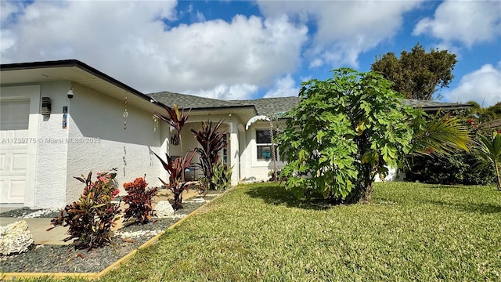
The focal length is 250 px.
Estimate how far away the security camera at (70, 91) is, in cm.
622.9
